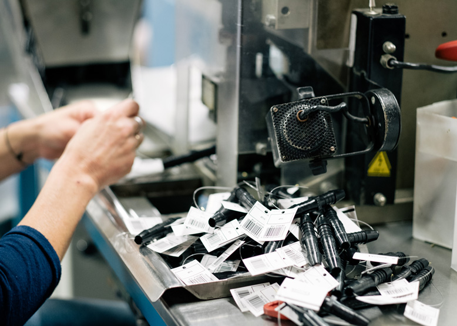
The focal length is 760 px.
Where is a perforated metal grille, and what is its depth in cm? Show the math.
Position in the image: (303, 131)
Edge pixels: (272, 106), (332, 154)
Span in pixels = sqrt((332 - 272)^2 + (154 - 106)^2) = 77 px
Physical span: about 8.3 cm
Distance = focal length * physical span / span in pixels = 760 * 8.3 / 77 = 81.9 cm
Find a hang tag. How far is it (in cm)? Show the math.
Position in the image: (267, 223)
Edge pixels: (241, 225), (291, 221)
Span in pixels = sqrt((291 - 241)^2 + (225 - 221)^2) = 50 px
Physical span: about 5.4 cm
Distance = focal length * physical span / span in pixels = 760 * 5.4 / 50 = 82.1 cm
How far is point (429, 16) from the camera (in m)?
0.95
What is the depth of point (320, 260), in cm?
77.8
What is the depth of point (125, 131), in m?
1.02
